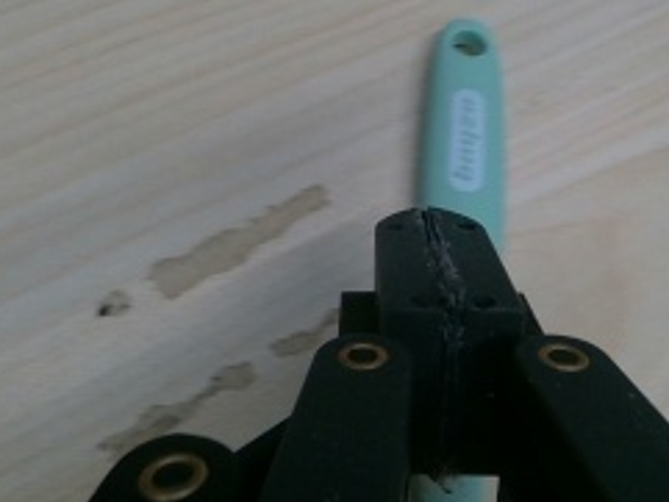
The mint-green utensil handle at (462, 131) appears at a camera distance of 13 centimeters.
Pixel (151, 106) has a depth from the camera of 14 centimeters.
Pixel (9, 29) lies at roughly 14 centimeters from the camera.
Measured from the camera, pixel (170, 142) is 13 centimeters away.
